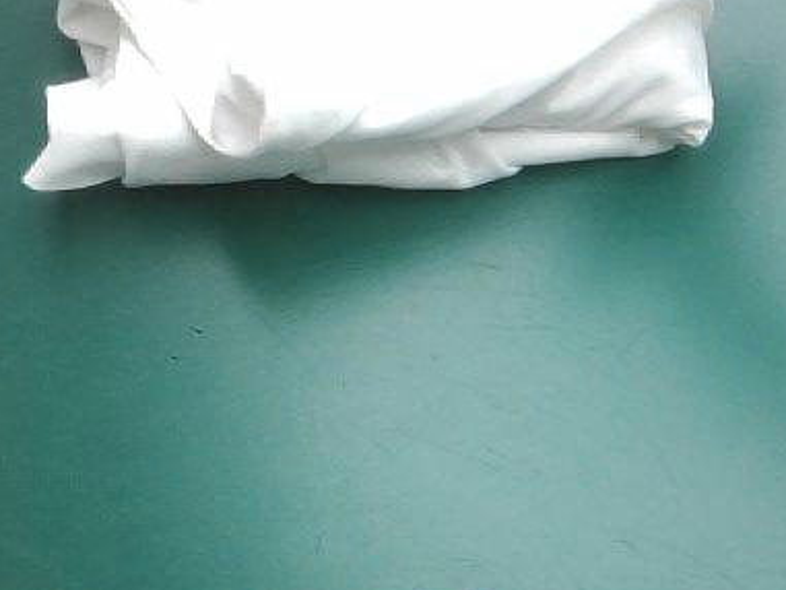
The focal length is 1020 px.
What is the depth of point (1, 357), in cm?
36.2
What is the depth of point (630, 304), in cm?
39.4
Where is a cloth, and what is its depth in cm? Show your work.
Pixel: (339, 73)
Edges: (89, 75), (706, 75)
Apparent size = 706 - 89 = 617 px
Real size ≈ 24.1 cm
Distance = focal length × real size / apparent size = 1020 × 24.1 / 617 = 39.8 cm
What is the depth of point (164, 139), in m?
0.354
